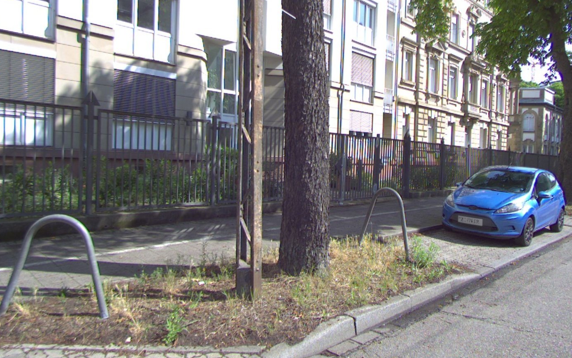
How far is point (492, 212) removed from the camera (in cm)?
774

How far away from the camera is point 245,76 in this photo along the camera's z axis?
3978 millimetres

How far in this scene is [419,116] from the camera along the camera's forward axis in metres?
25.6

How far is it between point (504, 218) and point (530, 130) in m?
44.7

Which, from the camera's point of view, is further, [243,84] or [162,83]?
[162,83]

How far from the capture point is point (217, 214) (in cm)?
863

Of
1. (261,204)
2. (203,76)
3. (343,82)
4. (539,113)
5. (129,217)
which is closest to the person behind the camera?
(261,204)

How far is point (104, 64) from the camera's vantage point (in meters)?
12.5

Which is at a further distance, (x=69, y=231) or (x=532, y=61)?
(x=532, y=61)

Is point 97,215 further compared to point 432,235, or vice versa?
point 432,235

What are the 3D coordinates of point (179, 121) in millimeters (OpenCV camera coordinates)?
(-2089, -1094, 8020)

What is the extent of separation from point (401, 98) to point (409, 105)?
43.4 inches

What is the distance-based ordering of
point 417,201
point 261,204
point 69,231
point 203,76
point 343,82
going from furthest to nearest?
point 343,82
point 203,76
point 417,201
point 69,231
point 261,204

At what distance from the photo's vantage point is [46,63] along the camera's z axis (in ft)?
37.9

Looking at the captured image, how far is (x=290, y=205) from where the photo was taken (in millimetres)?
4601

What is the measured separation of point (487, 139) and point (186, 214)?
32.4 m

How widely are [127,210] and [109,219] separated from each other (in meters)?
0.98

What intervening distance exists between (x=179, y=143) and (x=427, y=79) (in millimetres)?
22085

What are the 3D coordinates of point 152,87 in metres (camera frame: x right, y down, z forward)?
(-4.50, -2.94, 13.69)

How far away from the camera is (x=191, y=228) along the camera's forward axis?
7.37 meters

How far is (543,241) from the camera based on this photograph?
8246mm

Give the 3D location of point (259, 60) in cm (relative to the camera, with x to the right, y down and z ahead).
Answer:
(-25, -107, 379)

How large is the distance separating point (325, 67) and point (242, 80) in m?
1.13
